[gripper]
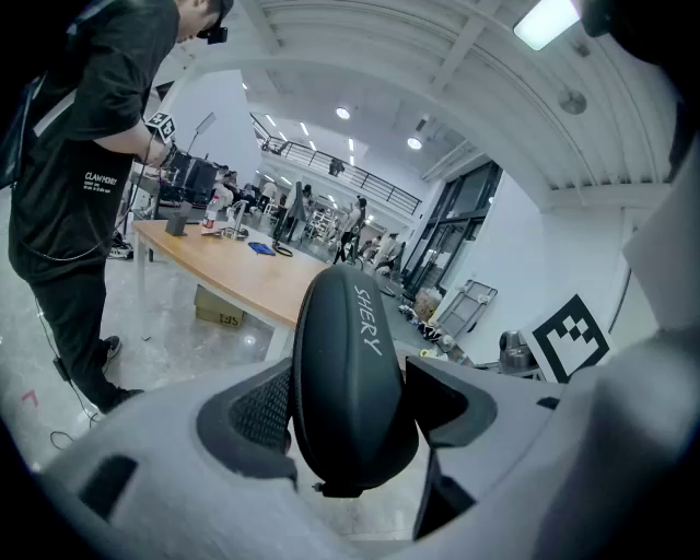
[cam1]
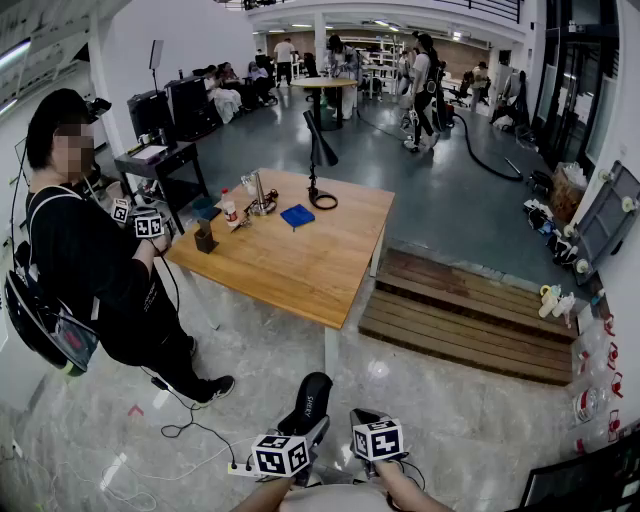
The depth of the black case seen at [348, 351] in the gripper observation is 0.10 m.
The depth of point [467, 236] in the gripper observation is 3.57 m.
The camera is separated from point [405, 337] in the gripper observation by 2.16 m.
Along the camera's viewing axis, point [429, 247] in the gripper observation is 5.18 m out.
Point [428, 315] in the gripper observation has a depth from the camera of 3.15 m.
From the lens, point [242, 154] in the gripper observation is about 3.76 m away.
